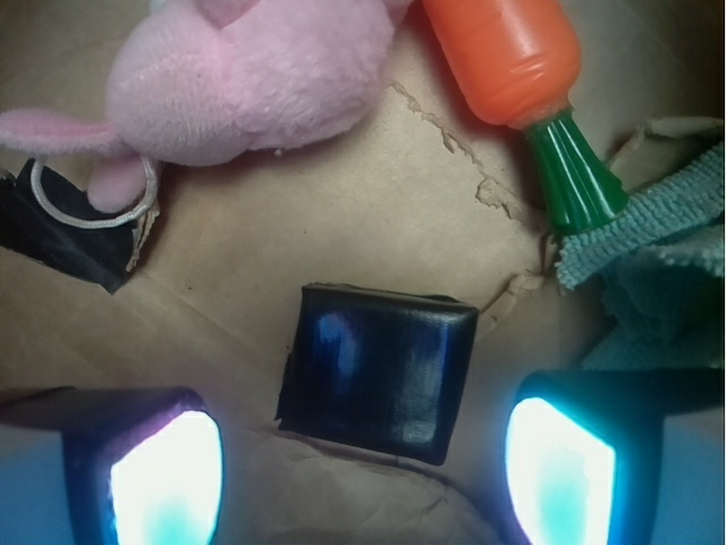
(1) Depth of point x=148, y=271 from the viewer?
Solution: 11.8 cm
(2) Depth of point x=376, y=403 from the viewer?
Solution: 9.6 cm
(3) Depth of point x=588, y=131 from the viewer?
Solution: 10.3 cm
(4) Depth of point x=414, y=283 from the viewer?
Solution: 11.6 cm
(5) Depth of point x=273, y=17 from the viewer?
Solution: 6.4 cm
